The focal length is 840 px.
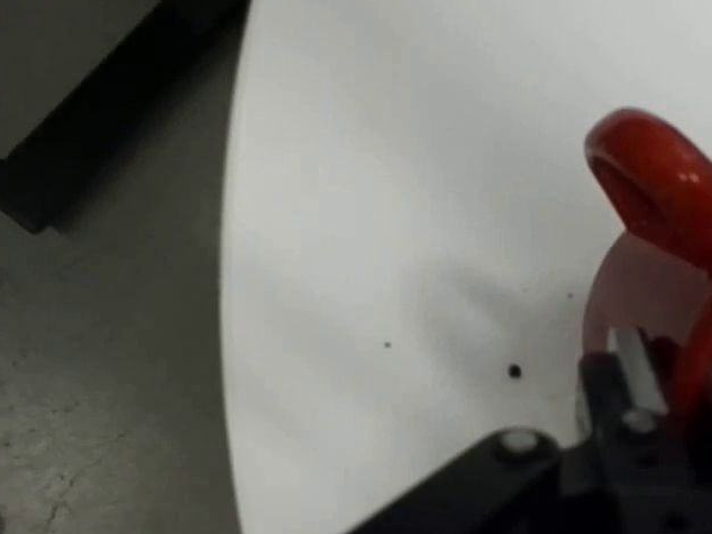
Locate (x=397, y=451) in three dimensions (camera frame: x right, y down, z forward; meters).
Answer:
(0.014, 0.060, 0.273)

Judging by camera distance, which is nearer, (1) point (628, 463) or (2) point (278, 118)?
(1) point (628, 463)

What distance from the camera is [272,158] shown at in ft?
0.917

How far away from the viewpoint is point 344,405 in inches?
10.76

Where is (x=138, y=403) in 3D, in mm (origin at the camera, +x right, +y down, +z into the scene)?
(-247, 159, 1029)

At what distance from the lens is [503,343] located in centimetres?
28.0

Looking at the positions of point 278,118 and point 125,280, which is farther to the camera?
point 125,280

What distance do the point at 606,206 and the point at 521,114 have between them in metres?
0.044

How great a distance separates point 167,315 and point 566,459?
959 millimetres

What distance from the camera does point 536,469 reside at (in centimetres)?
11.1

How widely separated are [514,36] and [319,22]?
68 millimetres

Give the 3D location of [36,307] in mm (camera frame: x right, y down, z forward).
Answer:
(-356, 47, 1031)

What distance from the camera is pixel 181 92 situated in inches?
42.28

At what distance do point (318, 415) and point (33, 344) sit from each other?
0.830m

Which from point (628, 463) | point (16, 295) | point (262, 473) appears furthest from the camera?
point (16, 295)

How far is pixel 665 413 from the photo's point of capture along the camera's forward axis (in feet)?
0.417

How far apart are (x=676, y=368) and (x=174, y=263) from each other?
956mm

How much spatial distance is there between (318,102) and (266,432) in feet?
0.354

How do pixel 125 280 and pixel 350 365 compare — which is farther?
pixel 125 280

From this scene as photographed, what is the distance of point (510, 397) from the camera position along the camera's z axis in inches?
10.97

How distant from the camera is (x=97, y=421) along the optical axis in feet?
3.348

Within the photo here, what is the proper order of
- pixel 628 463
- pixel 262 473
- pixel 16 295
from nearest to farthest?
pixel 628 463 → pixel 262 473 → pixel 16 295

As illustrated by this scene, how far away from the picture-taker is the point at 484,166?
28.6cm
